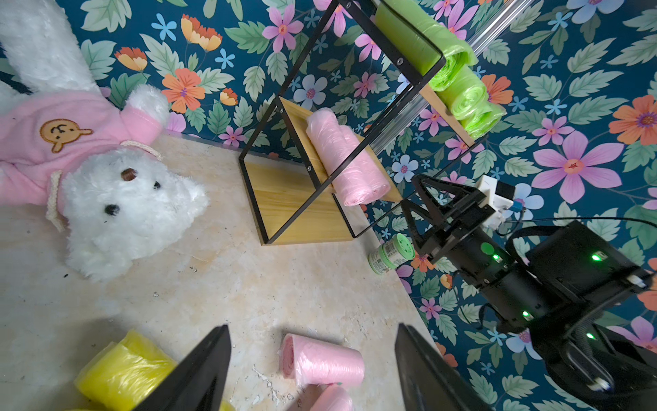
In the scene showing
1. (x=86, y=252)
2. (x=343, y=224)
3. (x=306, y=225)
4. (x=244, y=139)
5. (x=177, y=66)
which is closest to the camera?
(x=86, y=252)

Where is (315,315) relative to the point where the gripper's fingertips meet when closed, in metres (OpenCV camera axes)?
(-0.004, 0.136, 0.328)

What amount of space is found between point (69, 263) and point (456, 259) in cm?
43.4

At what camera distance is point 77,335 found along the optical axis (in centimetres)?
22.8

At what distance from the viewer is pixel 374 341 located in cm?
48.2

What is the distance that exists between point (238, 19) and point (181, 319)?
0.44 meters

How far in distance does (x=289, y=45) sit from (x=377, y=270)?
1.763ft

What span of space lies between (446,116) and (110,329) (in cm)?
48.4

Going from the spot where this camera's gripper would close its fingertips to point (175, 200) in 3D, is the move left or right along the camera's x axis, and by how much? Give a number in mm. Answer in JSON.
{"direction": "left", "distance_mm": 173}

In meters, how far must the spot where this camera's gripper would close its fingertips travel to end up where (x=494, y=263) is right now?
0.26

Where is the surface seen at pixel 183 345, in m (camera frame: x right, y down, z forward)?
(-0.161, 0.156, 0.277)

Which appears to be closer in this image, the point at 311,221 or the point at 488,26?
the point at 311,221

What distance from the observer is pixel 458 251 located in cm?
27.7

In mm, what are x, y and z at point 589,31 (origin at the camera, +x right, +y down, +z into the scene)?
(594, -360, 503)

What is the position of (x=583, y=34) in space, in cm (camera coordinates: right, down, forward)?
(58.9, -35.9, 50.9)

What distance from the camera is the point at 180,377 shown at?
68 millimetres

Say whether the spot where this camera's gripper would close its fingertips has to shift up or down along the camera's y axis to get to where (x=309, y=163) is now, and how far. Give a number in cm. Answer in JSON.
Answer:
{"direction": "up", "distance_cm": 11.4}

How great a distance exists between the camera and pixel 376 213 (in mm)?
849

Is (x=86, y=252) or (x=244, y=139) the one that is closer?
(x=86, y=252)

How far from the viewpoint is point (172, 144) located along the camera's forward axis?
0.43m

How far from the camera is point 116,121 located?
0.28 meters

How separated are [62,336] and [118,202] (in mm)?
130

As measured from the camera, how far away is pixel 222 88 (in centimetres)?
46.3

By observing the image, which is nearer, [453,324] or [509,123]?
[509,123]

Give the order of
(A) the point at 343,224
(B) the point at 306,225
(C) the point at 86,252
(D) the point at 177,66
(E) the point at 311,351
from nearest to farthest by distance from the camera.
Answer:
(C) the point at 86,252 → (E) the point at 311,351 → (D) the point at 177,66 → (B) the point at 306,225 → (A) the point at 343,224

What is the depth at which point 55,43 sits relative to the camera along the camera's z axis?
0.877 ft

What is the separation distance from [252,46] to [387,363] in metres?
0.64
